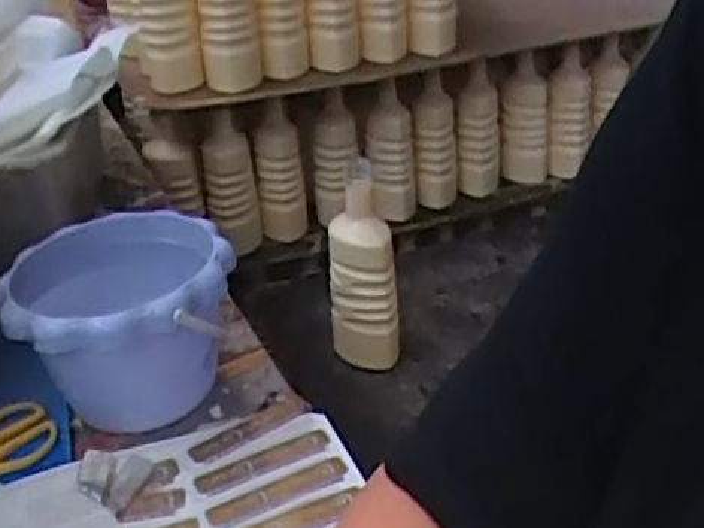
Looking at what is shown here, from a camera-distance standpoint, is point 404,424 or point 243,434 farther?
point 404,424

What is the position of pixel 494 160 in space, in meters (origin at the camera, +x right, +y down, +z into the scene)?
(0.247, -0.180, 1.551)

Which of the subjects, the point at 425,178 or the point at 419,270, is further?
the point at 425,178

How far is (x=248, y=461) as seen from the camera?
60.4cm

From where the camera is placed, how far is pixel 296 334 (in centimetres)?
131.1

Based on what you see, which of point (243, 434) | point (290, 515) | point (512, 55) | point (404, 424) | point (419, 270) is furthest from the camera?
point (512, 55)

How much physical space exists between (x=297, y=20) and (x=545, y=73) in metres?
0.423

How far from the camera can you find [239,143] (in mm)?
1443

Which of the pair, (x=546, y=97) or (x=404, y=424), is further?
(x=546, y=97)

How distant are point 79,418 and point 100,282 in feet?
0.361

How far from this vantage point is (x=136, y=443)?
62.0 centimetres

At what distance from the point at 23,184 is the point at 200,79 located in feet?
2.334

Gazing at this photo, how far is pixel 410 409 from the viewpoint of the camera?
1058 millimetres

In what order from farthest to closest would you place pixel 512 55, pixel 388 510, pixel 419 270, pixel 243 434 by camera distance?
pixel 512 55, pixel 419 270, pixel 243 434, pixel 388 510

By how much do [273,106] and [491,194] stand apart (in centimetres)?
41.9

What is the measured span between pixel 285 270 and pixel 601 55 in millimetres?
622

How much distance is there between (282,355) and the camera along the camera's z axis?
50.66 inches

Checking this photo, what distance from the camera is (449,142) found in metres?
1.560

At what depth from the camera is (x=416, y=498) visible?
351 mm

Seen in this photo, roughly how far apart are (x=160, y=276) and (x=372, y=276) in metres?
0.409

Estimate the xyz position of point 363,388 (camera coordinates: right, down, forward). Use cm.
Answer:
(1.4, 15.2, 109.1)

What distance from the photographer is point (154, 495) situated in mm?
580

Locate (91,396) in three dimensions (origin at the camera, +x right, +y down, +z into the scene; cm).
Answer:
(-17.7, 9.0, 61.0)
